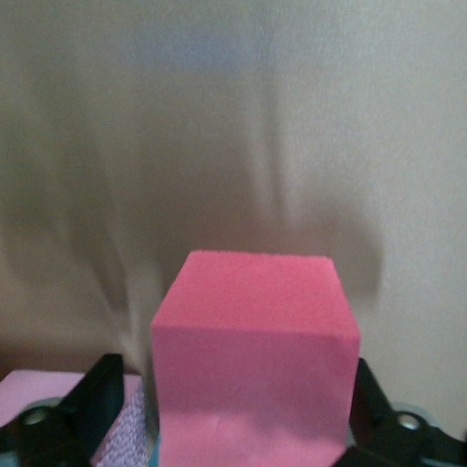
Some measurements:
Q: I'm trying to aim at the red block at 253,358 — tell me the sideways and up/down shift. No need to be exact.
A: Right: 9 millimetres and up: 32 millimetres
